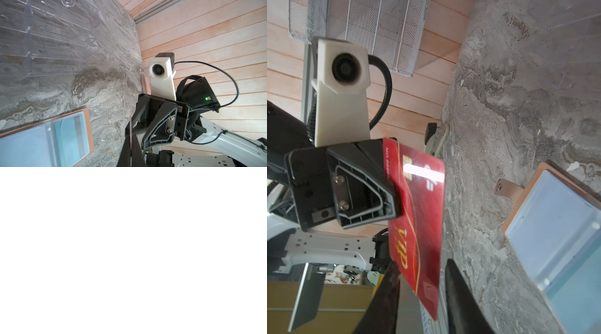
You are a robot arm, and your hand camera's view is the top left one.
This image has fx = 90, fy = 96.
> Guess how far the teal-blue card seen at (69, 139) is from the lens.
Maybe 19.2 cm.
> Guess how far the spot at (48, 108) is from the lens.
Maybe 17.8 cm.
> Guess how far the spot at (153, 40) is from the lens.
Maybe 67.4 cm.
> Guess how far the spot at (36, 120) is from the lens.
Maybe 16.2 cm.
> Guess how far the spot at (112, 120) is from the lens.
Maybe 32.1 cm.
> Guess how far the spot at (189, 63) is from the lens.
Maybe 60.7 cm.
